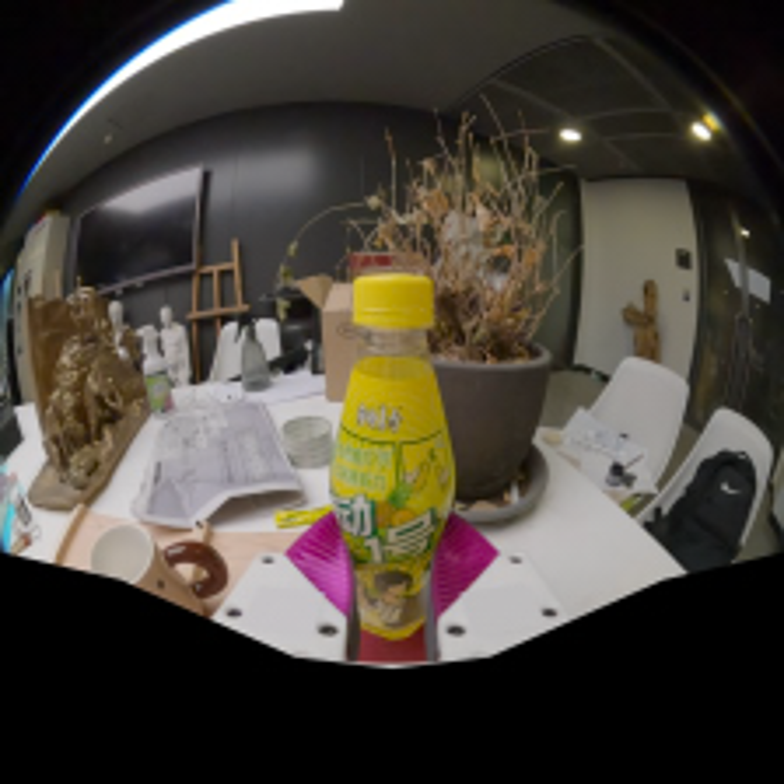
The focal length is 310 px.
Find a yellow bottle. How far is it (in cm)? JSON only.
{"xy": [393, 467], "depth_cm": 9.7}
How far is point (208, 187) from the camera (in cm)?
162.7
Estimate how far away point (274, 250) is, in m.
2.006
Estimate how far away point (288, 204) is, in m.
1.906
